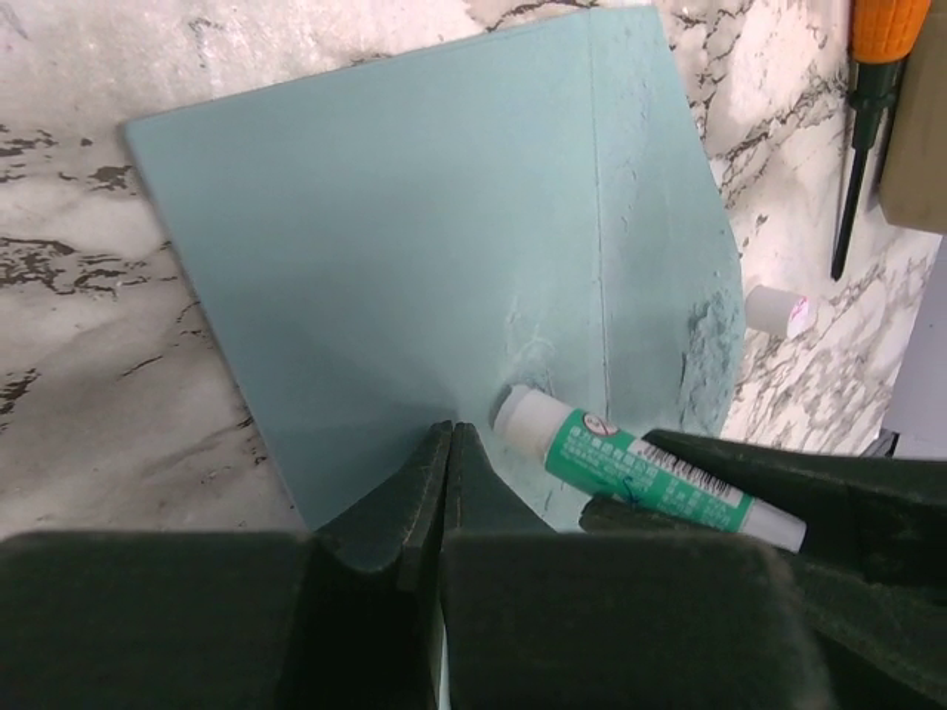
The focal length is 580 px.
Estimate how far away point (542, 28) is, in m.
0.13
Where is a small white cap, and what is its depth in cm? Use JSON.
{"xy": [767, 524], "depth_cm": 13.0}
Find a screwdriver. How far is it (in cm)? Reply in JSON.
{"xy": [885, 25], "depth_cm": 23.1}
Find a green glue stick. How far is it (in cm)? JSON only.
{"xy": [586, 451], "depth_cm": 14.7}
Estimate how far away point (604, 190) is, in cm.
16.6
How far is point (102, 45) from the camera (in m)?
0.08
